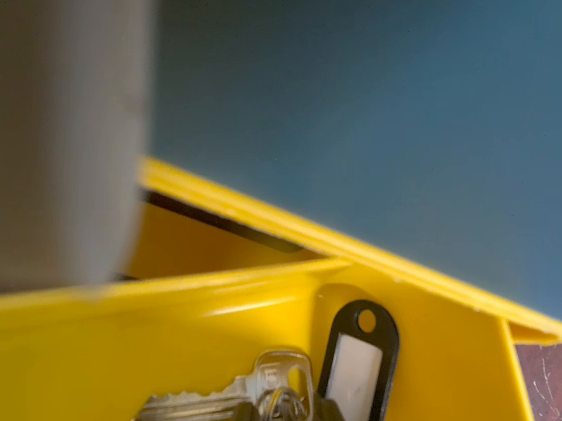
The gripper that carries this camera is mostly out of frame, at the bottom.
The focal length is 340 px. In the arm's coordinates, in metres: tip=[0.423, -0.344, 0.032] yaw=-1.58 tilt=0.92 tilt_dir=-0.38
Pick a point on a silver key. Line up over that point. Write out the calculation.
Silver key: pixel (190, 406)
Spot straight below the gripper: (274, 411)
Offset right in the picture ≈ -0.024 m
Offset up in the picture ≈ 0.003 m
Picture right, in the arm's axes = (cos(yaw), sin(yaw)) = (cos(-1.58), sin(-1.58)) = (-0.009, -1.000)
Picture up, in the arm's axes = (-sin(yaw), cos(yaw)) = (1.000, -0.009)
Move = offset right × picture right + offset up × picture up = -0.024 × (-0.009, -1.000) + 0.003 × (1.000, -0.009) = (0.003, 0.024) m
Goal = tip + move = (0.423, -0.344) + (0.003, 0.024) = (0.426, -0.320) m
Distance to move = √(0.003² + 0.024²) = 0.024 m
Lined up before the move (within 0.02 m)? 0.024 ≥ 0.02, so no
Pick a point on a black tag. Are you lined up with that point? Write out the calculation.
Black tag: pixel (360, 373)
Spot straight below the gripper: (274, 411)
Offset right in the picture ≈ 0.026 m
Offset up in the picture ≈ 0.010 m
Picture right, in the arm's axes = (cos(yaw), sin(yaw)) = (cos(-1.58), sin(-1.58)) = (-0.009, -1.000)
Picture up, in the arm's axes = (-sin(yaw), cos(yaw)) = (1.000, -0.009)
Move = offset right × picture right + offset up × picture up = 0.026 × (-0.009, -1.000) + 0.010 × (1.000, -0.009) = (0.010, -0.026) m
Goal = tip + move = (0.423, -0.344) + (0.010, -0.026) = (0.433, -0.370) m
Distance to move = √(0.010² + (-0.026)²) = 0.028 m
Lined up (within 0.02 m)? 0.028 ≥ 0.02, so no
